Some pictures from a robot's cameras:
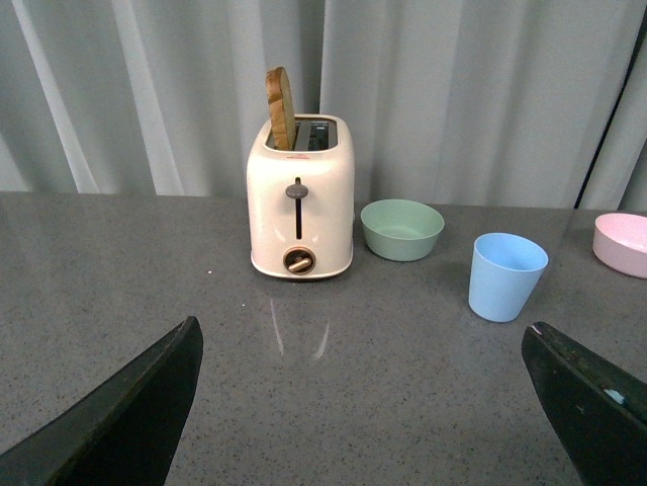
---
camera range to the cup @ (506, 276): 425 millimeters
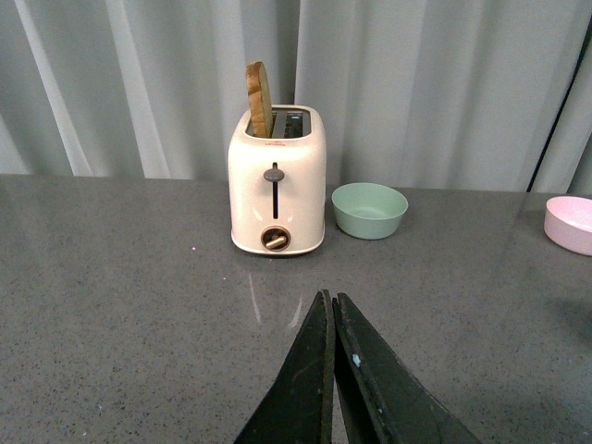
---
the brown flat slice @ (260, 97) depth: 480 millimeters
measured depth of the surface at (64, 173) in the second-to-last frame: 746 millimeters
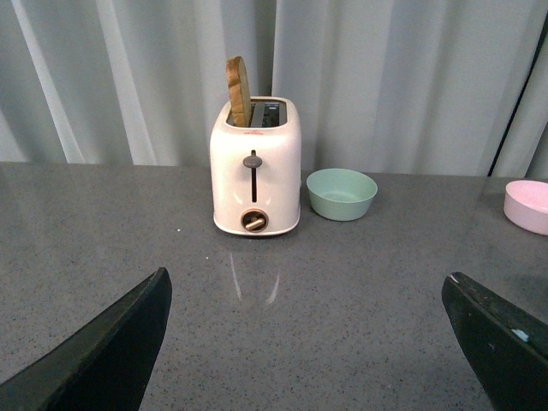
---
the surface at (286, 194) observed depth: 480 millimeters
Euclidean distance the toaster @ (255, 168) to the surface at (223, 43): 287 millimeters
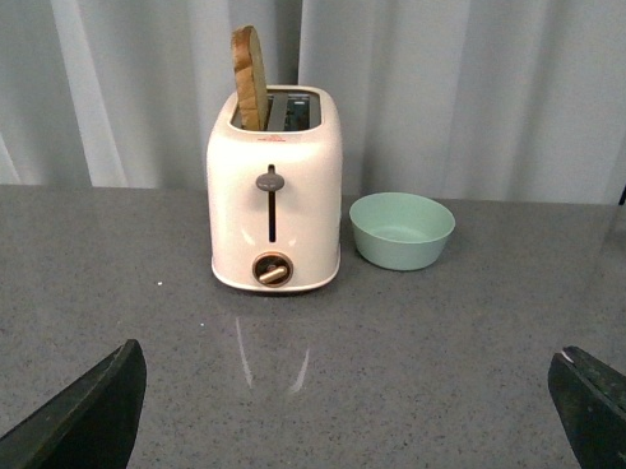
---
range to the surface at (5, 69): 664 millimeters
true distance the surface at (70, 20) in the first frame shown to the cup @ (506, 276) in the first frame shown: 706 millimeters
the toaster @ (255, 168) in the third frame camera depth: 423 millimeters
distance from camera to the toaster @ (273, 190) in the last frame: 434 millimeters
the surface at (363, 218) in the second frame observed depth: 537 millimeters
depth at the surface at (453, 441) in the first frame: 338 millimeters
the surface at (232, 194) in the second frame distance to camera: 485 millimeters
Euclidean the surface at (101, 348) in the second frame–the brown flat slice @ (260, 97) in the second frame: 349 millimeters
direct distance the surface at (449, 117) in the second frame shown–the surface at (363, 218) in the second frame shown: 291 millimeters
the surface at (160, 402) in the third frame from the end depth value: 334 millimeters
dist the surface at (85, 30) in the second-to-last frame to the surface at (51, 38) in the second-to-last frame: 60 millimeters
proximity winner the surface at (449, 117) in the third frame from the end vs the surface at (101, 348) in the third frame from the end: the surface at (101, 348) in the third frame from the end
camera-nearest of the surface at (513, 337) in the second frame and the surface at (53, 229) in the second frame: the surface at (513, 337) in the second frame
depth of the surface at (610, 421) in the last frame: 83 millimeters
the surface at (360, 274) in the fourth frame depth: 569 millimeters
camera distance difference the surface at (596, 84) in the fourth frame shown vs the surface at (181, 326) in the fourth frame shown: 187 millimeters
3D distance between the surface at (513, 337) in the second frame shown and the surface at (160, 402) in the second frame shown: 375 millimeters
